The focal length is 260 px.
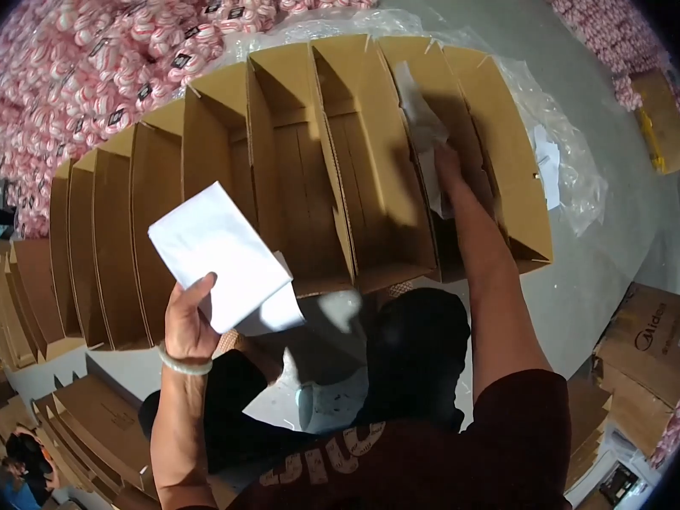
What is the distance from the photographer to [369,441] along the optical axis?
0.714ft

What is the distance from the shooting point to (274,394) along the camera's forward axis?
726mm

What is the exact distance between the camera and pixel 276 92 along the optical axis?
2.068 ft

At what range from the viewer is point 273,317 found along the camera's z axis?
428 millimetres

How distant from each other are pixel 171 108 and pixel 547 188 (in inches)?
45.99

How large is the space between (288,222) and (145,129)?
1.585 ft

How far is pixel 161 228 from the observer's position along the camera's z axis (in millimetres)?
269

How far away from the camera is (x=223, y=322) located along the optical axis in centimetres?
28.6

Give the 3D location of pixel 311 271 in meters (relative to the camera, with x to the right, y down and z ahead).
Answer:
(-0.077, 0.045, 0.709)

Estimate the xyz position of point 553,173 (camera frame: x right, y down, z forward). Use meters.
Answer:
(0.764, -0.290, 0.663)

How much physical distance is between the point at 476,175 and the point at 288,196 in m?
0.487

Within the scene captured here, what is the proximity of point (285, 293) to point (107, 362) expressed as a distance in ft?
2.765

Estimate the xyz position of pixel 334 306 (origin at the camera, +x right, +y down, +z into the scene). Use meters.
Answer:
(-0.014, 0.143, 0.718)

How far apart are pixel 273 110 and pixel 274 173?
19.3 centimetres

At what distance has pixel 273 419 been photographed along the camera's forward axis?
0.723 metres

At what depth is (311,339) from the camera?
0.727m

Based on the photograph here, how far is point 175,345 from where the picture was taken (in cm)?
23.5
